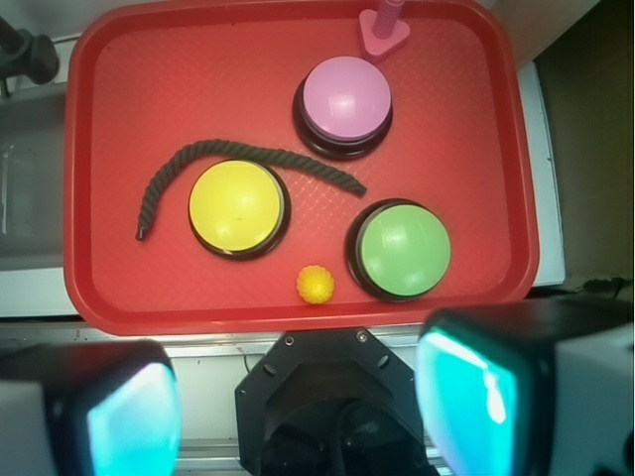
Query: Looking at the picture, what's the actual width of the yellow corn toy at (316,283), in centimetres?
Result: 3.0 centimetres
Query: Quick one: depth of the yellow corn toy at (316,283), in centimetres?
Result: 26.0 centimetres
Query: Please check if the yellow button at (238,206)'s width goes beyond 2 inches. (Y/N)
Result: Y
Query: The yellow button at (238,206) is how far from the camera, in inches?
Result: 9.9 inches
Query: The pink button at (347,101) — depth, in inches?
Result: 10.3 inches
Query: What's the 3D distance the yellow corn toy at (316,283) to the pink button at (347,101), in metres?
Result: 0.148 metres
